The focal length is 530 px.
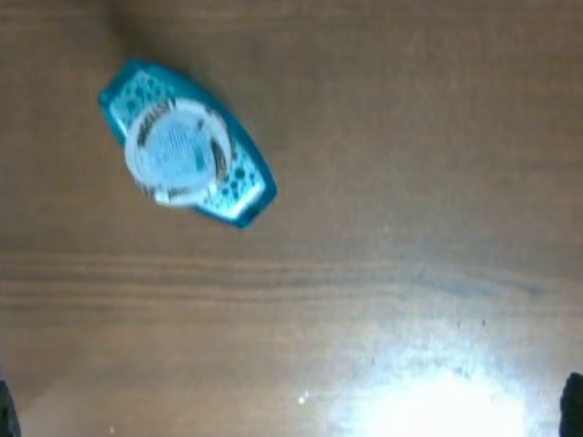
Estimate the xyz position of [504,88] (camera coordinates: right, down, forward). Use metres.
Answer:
(0.135, -0.082, 0.338)

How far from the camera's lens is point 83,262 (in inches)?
13.00

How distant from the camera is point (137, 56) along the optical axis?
311 millimetres

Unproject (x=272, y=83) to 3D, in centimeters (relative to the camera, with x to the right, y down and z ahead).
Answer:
(-1.2, -8.2, 32.2)

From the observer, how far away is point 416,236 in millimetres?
351

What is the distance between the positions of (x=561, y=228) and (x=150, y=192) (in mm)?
304

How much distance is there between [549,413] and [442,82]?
0.823 feet

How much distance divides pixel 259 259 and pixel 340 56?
0.14m

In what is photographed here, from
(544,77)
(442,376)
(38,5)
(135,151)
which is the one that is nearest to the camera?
(135,151)

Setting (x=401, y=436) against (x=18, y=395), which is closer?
(x=18, y=395)

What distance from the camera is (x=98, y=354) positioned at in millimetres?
343

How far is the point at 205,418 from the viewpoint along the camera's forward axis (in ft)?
1.18

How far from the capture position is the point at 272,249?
0.34m

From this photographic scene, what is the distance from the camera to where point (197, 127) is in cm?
15.2

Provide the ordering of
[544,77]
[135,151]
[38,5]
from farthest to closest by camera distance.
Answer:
[544,77] > [38,5] > [135,151]

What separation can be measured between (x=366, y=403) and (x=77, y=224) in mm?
229

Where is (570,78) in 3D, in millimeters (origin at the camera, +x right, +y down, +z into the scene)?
(178, -89, 342)

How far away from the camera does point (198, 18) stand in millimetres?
311

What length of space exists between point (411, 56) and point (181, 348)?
0.24 meters

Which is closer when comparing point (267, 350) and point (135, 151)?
point (135, 151)

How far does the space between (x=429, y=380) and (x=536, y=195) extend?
0.15 m

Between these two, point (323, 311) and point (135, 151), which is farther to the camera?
point (323, 311)

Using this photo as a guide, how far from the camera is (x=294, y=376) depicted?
0.36 meters
